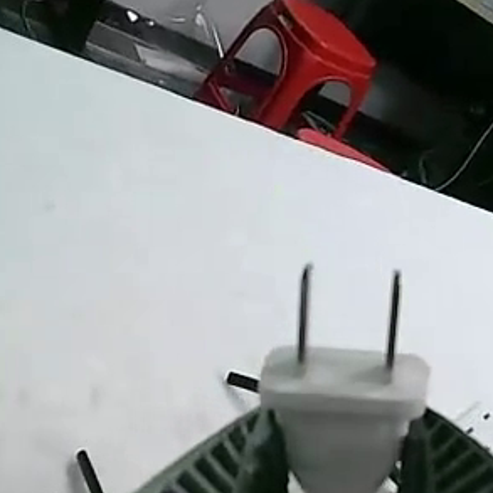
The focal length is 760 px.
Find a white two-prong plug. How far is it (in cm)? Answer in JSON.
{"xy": [345, 406], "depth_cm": 11.4}
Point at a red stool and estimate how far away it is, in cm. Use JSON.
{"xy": [323, 53], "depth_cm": 173.7}
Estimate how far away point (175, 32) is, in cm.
211.6
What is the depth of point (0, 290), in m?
0.272
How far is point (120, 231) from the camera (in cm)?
33.0
